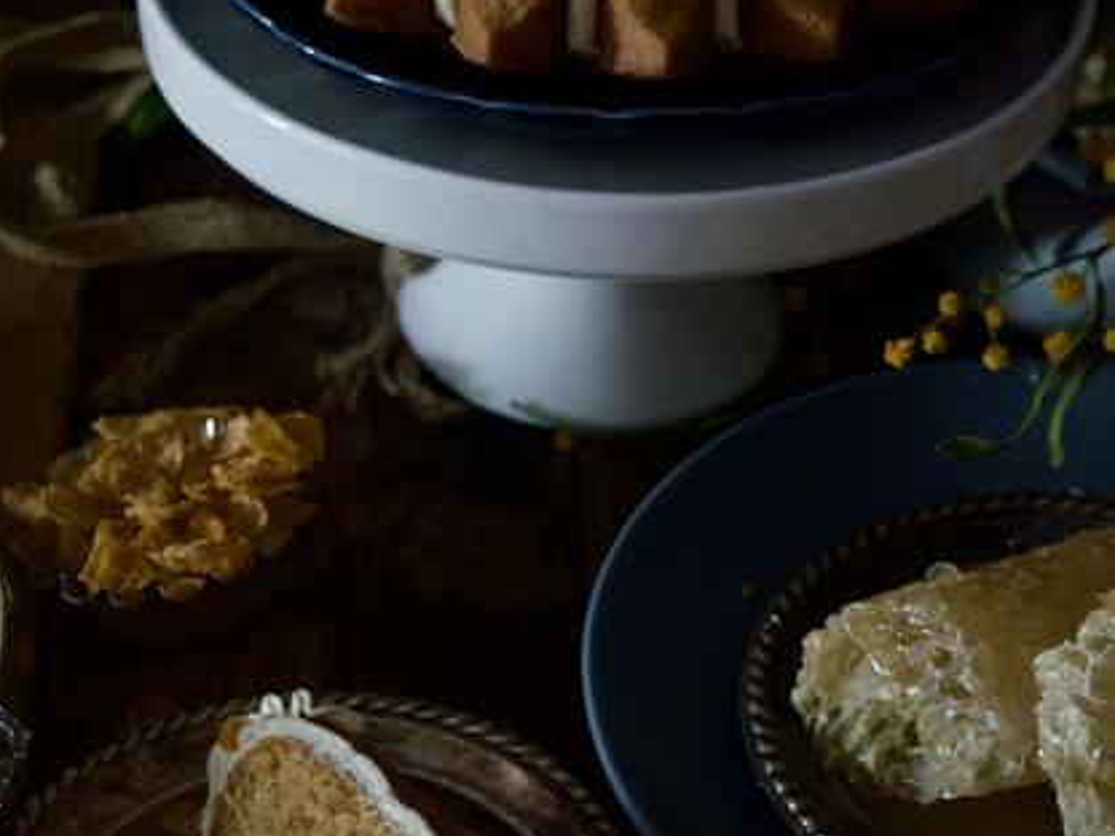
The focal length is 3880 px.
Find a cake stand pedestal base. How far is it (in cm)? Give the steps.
Pixel: (588, 344)
Endpoints: (403, 330), (775, 355)
Span in pixels = √((775 − 403)² + (355 − 330)²) = 373 px
True span ≈ 11.7 cm
Distance from the camera = focal length × true span / span in pixels = 3880 × 11.7 / 373 = 121.7 cm
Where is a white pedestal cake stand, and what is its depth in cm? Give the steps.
Pixel: (593, 199)
Endpoints: (175, 111), (1011, 175)
Span in pixels = √((1011 − 175)² + (175 − 111)²) = 838 px
True span ≈ 23.8 cm
Distance from the camera = focal length × true span / span in pixels = 3880 × 23.8 / 838 = 110.2 cm
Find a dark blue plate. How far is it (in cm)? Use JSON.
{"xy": [604, 92], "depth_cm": 108.4}
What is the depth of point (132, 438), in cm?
114.6
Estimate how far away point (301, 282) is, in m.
1.291
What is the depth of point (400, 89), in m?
1.086
